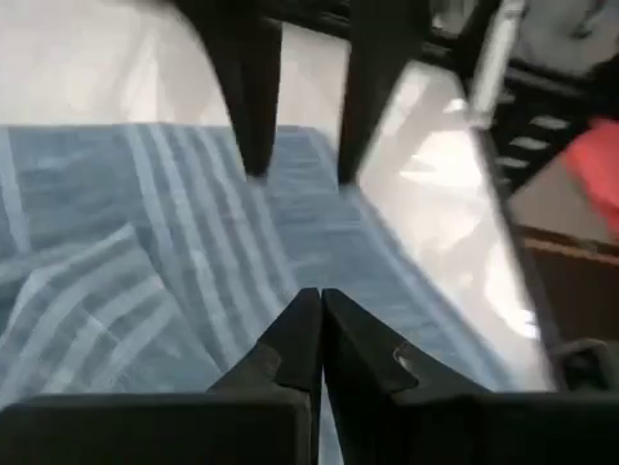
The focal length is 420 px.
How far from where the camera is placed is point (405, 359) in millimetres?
69

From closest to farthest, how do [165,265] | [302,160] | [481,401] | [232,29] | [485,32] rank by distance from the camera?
1. [481,401]
2. [232,29]
3. [165,265]
4. [302,160]
5. [485,32]

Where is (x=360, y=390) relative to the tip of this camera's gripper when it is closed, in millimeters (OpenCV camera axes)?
(6, 6, -40)

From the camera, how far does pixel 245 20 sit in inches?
6.87

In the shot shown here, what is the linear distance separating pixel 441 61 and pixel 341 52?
150mm

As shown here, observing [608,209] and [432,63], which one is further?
[608,209]

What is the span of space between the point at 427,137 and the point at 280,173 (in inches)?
8.03

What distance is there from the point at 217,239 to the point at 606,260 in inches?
74.92

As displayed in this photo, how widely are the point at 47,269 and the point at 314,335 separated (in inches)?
8.61

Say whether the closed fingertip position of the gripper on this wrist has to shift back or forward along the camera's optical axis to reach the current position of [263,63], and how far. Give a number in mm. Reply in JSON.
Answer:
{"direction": "forward", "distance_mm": 80}

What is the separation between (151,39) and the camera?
16.60 inches

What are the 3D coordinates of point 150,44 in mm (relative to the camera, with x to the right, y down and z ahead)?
(-163, -192, 416)

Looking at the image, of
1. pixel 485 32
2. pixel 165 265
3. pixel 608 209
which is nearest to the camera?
pixel 165 265

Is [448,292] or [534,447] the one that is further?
[448,292]

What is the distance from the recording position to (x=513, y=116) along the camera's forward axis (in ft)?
2.065

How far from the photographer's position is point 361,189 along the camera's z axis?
1.281 feet

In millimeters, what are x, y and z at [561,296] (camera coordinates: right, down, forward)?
(867, 221, 1490)

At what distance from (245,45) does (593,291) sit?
1.783m

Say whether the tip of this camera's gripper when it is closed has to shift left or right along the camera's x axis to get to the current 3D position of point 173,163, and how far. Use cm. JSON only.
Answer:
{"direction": "left", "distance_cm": 10.9}

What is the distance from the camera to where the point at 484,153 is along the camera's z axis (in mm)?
497

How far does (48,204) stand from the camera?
26.0 centimetres

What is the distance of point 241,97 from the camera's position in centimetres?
18.1

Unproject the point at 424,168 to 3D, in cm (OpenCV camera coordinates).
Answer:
(11.9, -6.6, 44.2)

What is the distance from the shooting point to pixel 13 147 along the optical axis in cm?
27.4

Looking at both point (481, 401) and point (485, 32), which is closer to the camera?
point (481, 401)

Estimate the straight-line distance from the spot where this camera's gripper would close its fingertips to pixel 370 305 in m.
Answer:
0.212

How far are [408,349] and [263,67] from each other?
0.155 meters
